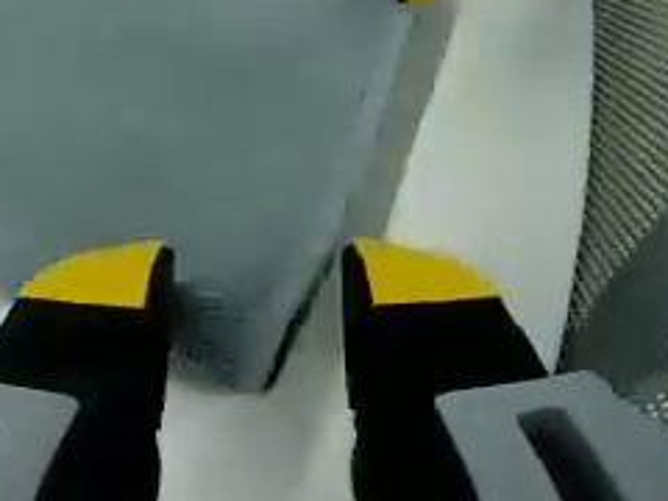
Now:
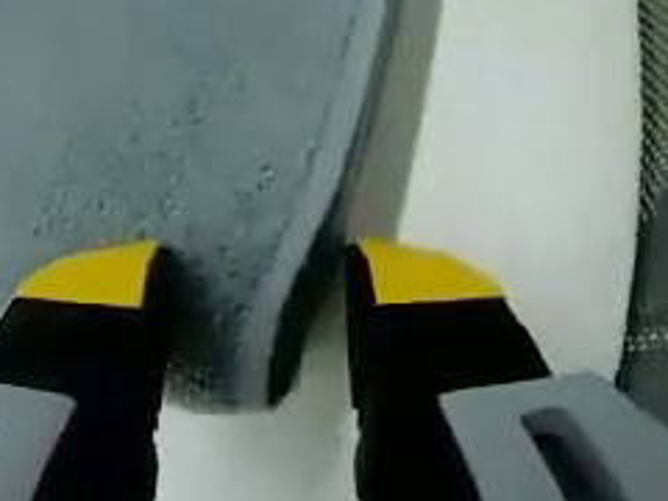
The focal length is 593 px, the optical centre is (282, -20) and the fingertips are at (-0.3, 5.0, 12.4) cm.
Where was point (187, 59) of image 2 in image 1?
[205, 107]
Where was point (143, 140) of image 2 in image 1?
[156, 169]
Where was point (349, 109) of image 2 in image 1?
[354, 167]
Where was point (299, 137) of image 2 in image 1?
[306, 183]
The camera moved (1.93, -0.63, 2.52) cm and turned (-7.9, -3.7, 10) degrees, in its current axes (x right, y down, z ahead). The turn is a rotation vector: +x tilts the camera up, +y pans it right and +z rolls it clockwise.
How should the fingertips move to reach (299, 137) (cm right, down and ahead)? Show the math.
Match in image 1: (306, 183)
Lens distortion: small
With the camera's turn undone = (306, 183) rotated by (7.9, 3.7, -10) degrees = (370, 86)
Shift in x = 370 - 299 = 71 px
Pixels from centre = 370 - 282 = 88 px
Depth = (focal length * move right - pixels from centre * move ahead) / shift = (593 * 1.93 - 88 * 2.52) / 71 = (1144.49 - 221.76) / 71 = 922.73 / 71 = 13.0 cm
Right of the camera = (x - centre x) * depth / focal length = (299 - 282) * 13.0 / 593 = 0.4 cm
Down from the camera = (y - centre y) * depth / focal length = (137 - (-20)) * 13.0 / 593 = 3.4 cm
Offset = (right, down, depth) - fingertips = (0.4, 3.4, 13.0) - (-0.3, 5.0, 12.4) = (0.7, -1.6, 0.6) cm
Between the fingers? maybe
